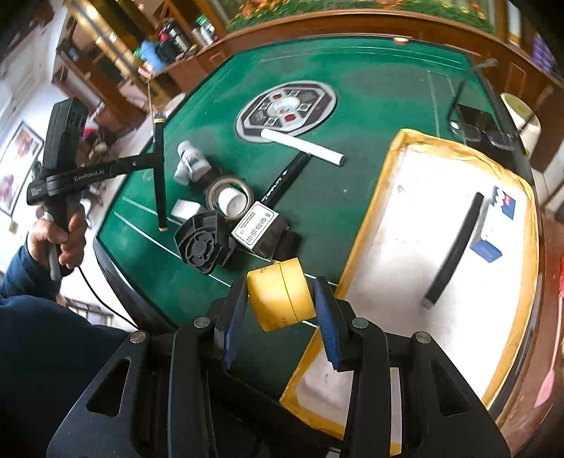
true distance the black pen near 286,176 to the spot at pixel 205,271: 6 inches
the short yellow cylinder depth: 5 inches
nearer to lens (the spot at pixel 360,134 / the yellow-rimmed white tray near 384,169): the yellow-rimmed white tray near 384,169
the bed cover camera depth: no bed cover visible
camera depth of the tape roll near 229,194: 10 inches
